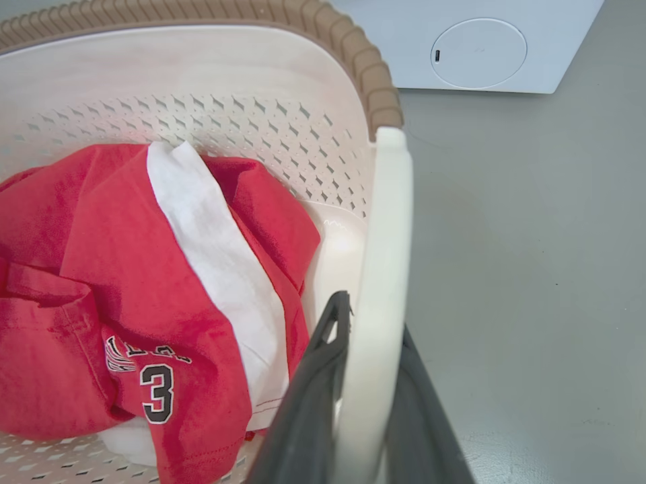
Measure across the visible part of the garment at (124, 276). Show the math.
Actual size ≈ 16.8 cm
Edges: (72, 436), (167, 146)
Apparent size = sqrt((167 - 72)^2 + (436 - 146)^2) = 305 px
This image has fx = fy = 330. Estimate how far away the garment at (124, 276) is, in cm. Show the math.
Depth = focal length * actual size / apparent size = 330 * 16.8 / 305 = 18.2 cm
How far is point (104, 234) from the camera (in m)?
0.17
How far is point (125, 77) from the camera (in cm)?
15.1
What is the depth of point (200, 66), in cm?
14.0
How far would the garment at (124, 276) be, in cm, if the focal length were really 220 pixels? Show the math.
Depth = focal length * actual size / apparent size = 220 * 16.8 / 305 = 12.1 cm
